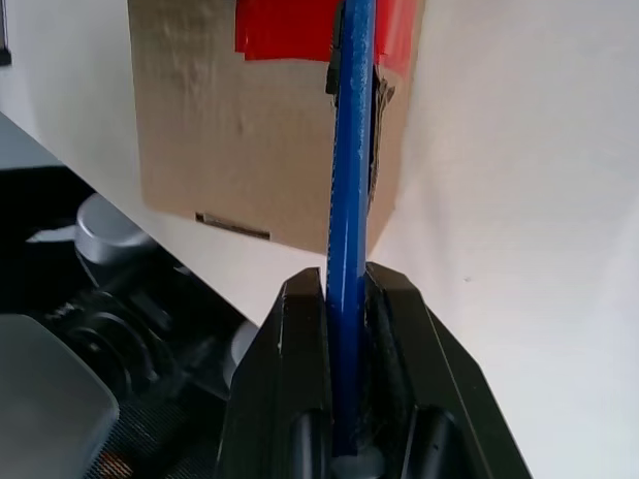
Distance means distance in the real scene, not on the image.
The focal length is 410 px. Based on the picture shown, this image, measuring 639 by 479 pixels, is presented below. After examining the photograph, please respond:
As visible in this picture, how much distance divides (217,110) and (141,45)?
0.116ft

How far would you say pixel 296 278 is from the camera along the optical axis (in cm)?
8.6

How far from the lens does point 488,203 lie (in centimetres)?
18.2

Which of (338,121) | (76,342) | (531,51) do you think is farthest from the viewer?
(76,342)

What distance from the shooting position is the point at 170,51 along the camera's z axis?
0.454ft

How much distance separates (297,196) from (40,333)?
0.817ft

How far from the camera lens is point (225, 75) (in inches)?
5.31

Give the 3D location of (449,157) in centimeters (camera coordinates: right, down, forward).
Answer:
(5.7, -3.6, 18.1)

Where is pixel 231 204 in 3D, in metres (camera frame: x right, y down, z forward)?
(-0.032, -0.013, 0.149)

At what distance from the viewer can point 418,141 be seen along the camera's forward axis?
0.600 ft

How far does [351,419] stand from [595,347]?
16.8 cm

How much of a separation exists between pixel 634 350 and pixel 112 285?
0.367m

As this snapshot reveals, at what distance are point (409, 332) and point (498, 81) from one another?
13.7 cm

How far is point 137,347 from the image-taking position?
329 millimetres

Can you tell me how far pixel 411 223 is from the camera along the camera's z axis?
0.199 metres

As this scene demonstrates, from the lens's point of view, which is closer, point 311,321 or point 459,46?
point 311,321

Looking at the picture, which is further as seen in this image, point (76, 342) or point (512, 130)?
point (76, 342)

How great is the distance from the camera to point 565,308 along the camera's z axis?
0.606 ft

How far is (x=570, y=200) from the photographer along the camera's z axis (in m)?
0.169

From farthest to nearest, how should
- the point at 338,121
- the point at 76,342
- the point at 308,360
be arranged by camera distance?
the point at 76,342, the point at 338,121, the point at 308,360

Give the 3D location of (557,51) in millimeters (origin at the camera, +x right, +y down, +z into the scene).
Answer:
(90, -71, 153)

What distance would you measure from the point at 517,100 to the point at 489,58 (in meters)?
0.020

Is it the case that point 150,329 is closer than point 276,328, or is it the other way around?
point 276,328
